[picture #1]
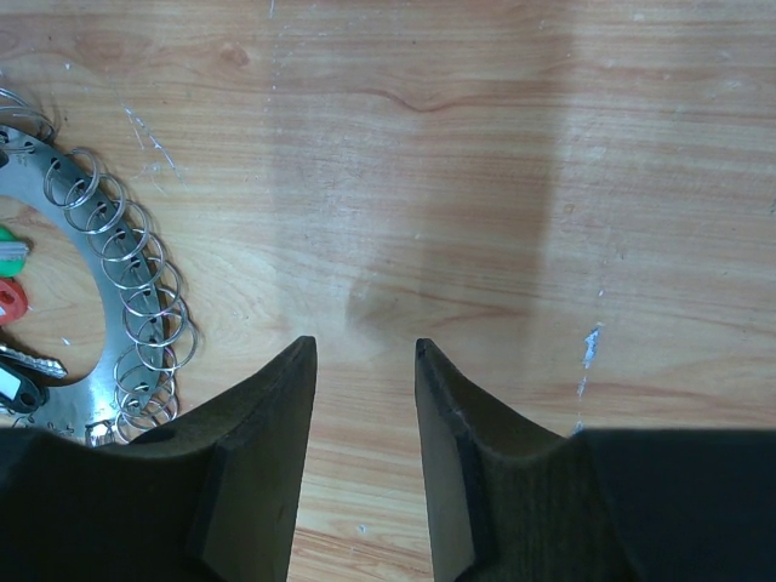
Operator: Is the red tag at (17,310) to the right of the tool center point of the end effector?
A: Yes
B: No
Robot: B
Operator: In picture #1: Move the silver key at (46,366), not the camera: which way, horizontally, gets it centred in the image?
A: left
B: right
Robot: B
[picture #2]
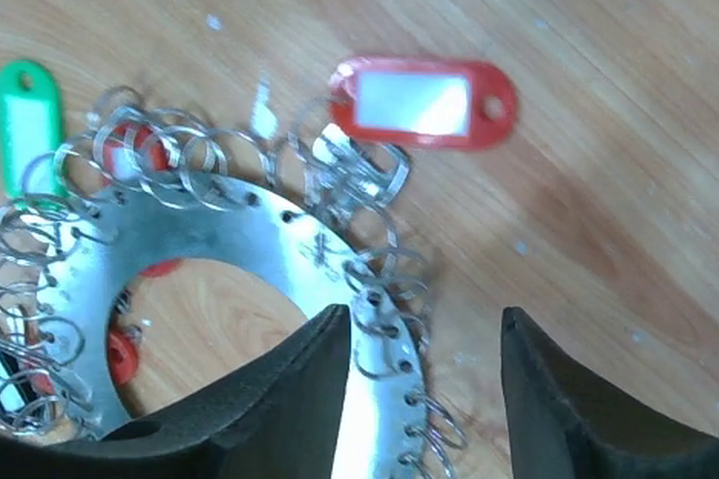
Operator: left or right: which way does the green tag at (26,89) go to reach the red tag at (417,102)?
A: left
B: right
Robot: B
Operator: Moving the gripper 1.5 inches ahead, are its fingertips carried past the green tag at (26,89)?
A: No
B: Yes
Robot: A
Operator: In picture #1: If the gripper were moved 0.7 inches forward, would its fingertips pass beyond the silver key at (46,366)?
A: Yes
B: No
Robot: B
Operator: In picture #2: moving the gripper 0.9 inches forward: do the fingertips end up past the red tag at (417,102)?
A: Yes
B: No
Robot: B
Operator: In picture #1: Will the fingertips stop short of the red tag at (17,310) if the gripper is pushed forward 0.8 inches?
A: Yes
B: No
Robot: A
